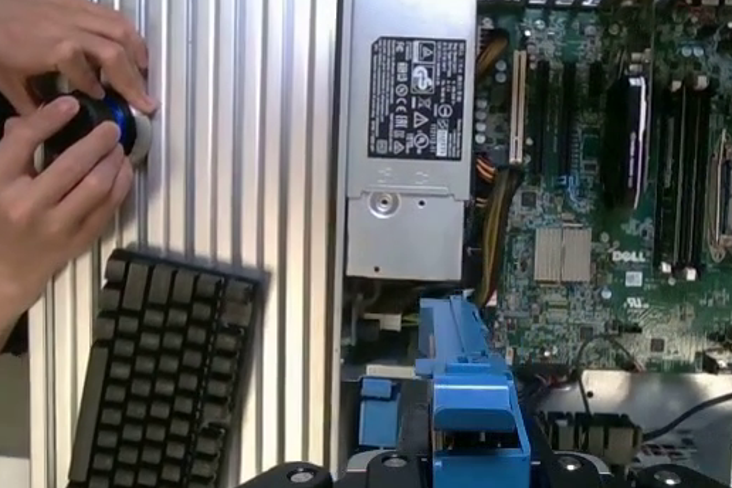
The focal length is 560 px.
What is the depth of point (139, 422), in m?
0.452
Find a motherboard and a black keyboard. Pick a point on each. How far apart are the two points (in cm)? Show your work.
Motherboard: pixel (690, 142), depth ~ 43.8 cm
Black keyboard: pixel (173, 329), depth ~ 44.8 cm
Difference in the image plane ~ 43.7 cm
Depth difference = 44.8 - 43.8 = 1.0 cm
Total distance = sqrt(difference in the image plane**2 + depth difference**2) = sqrt(43.7**2 + 1.0**2) = 43.7 cm
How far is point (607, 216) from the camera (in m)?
0.449
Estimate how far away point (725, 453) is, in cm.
38.3
